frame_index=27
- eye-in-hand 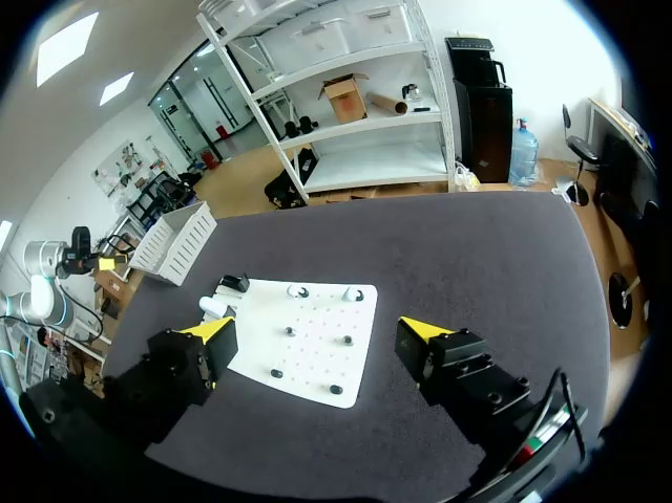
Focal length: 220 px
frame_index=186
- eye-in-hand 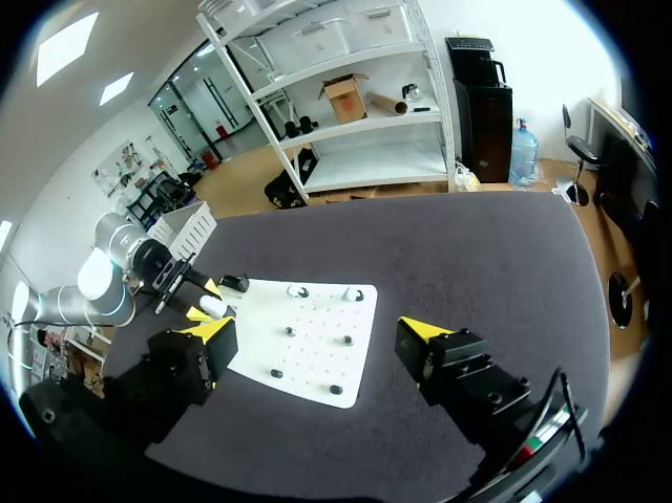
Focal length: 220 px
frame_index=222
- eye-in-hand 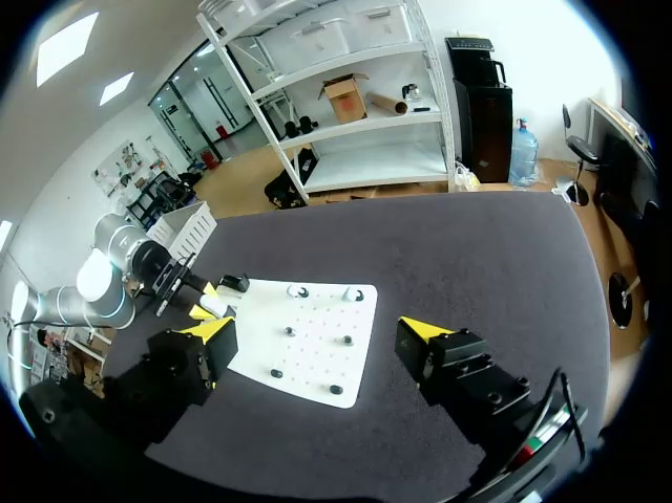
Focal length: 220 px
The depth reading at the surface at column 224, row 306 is 31.0 cm.
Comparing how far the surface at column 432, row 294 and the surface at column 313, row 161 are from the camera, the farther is the surface at column 313, row 161.
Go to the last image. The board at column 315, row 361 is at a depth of 24.2 cm.
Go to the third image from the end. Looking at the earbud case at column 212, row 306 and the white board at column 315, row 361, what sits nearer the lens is the white board.
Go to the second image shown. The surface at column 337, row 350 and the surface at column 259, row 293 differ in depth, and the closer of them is the surface at column 337, row 350.
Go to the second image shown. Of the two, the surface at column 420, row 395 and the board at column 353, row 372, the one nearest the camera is the surface at column 420, row 395.
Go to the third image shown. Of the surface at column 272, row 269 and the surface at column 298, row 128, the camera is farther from the surface at column 298, row 128.
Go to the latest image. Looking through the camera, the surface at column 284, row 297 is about 32.5 cm away.
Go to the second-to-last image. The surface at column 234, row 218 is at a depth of 57.3 cm.
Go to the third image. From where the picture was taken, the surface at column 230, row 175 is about 321.6 cm away.
